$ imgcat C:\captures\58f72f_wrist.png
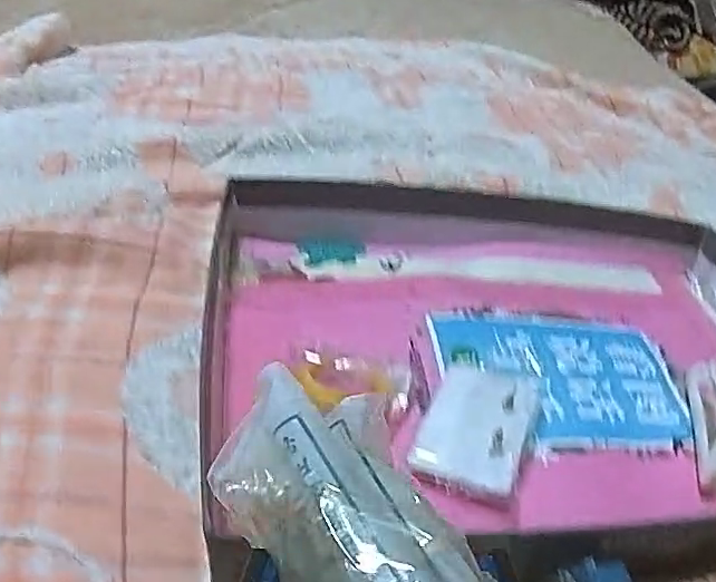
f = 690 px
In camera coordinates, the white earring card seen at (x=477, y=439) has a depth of 10 in.
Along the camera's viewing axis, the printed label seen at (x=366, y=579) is 4 in out.
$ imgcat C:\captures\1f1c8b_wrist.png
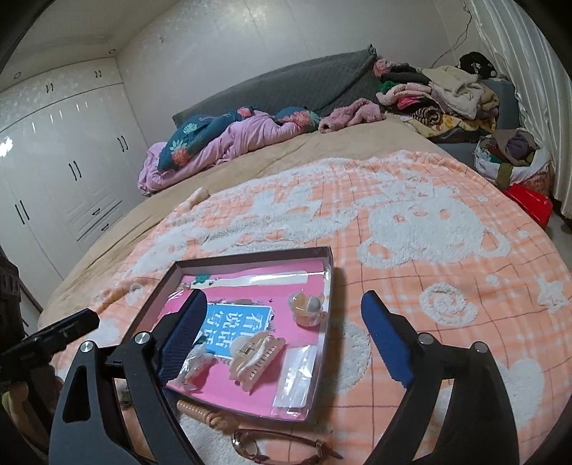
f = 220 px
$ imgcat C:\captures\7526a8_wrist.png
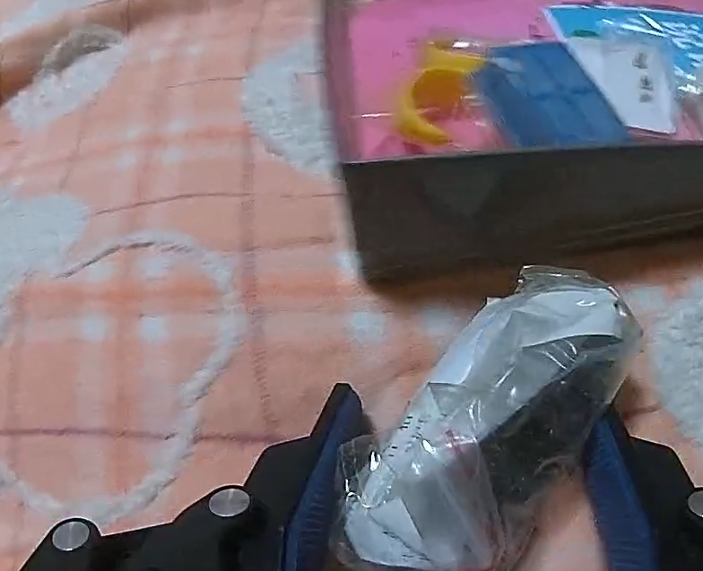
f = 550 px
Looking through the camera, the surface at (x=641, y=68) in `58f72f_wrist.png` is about 39 in away.
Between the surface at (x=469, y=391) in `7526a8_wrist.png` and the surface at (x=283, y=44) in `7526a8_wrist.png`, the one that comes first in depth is the surface at (x=469, y=391) in `7526a8_wrist.png`.
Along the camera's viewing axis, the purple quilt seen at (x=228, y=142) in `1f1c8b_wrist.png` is 55 in out.
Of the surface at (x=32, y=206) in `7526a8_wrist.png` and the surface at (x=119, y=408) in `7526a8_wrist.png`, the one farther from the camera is the surface at (x=32, y=206) in `7526a8_wrist.png`.
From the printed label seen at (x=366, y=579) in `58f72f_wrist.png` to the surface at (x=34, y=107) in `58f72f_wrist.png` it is 22 in.
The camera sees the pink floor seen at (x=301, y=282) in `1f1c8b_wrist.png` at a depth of 12 in.
